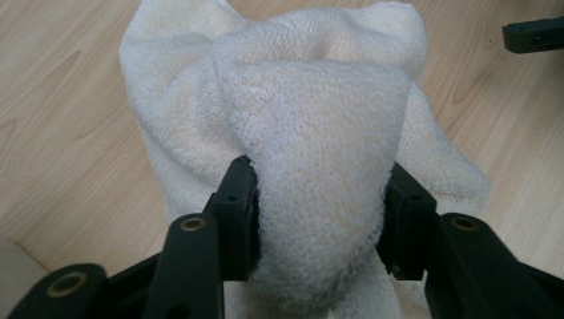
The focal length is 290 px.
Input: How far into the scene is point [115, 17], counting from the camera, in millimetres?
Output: 241 mm
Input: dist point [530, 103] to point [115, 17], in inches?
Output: 13.6 in
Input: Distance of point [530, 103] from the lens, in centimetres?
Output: 22.7 cm
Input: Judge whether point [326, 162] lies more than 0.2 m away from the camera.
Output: no
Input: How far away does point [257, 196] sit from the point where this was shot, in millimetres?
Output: 84 mm
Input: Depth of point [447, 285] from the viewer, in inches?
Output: 2.5 in
